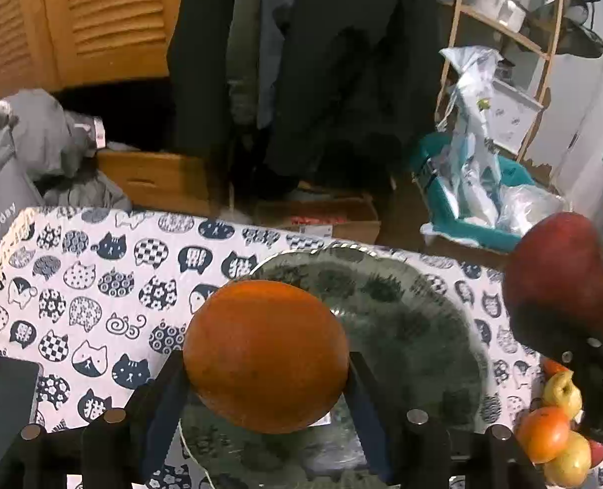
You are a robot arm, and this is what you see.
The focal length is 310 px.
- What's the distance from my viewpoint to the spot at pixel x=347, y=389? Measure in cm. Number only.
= 10.2
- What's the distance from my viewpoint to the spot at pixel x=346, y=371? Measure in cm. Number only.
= 10.0
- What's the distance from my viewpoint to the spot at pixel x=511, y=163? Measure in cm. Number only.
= 64.2
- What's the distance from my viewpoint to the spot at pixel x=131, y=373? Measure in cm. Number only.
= 23.5
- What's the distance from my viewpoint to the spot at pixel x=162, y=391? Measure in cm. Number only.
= 7.5
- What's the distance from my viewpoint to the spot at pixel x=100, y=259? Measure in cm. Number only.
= 29.3
